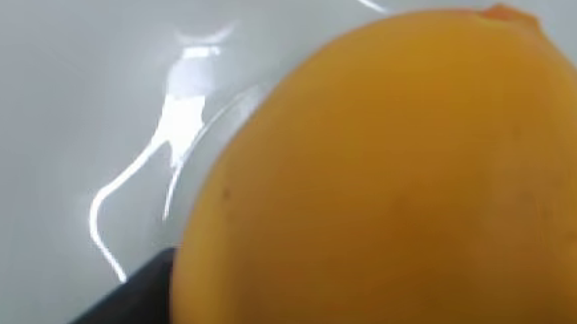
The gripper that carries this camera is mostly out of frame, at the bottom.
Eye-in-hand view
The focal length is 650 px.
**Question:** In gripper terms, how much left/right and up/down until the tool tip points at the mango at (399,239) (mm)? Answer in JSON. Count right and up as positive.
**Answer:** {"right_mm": 2, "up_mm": 34}

